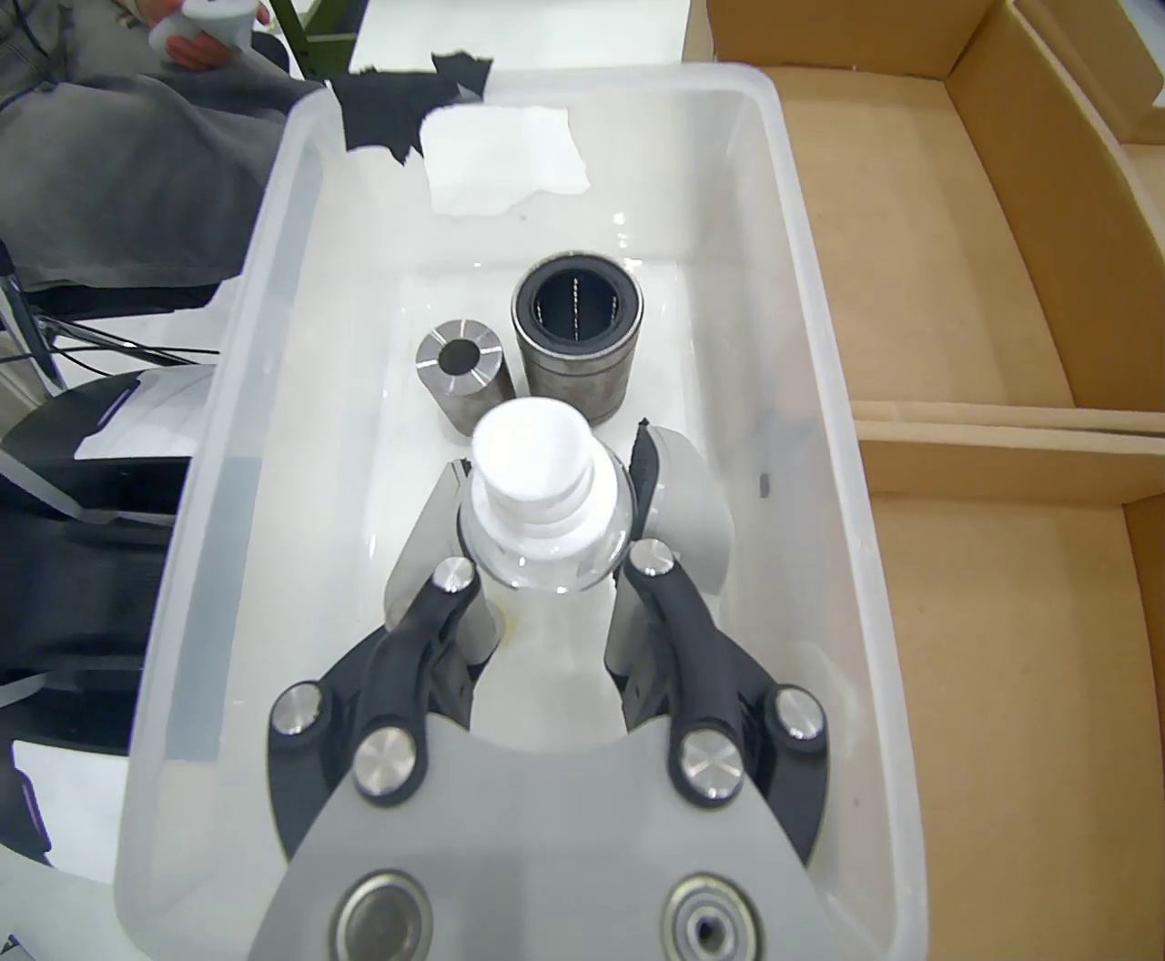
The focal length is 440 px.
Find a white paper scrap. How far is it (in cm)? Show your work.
Position in the image: (506, 159)
Edge pixels: (425, 169), (574, 143)
Size in the image = √((574 − 425)² + (169 − 143)²) = 151 px
Actual size ≈ 7.1 cm
Distance = focal length × actual size ÷ size in the image = 440 × 7.1 ÷ 151 = 20.7 cm
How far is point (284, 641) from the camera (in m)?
0.16
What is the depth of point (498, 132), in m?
0.18
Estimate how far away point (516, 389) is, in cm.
23.6
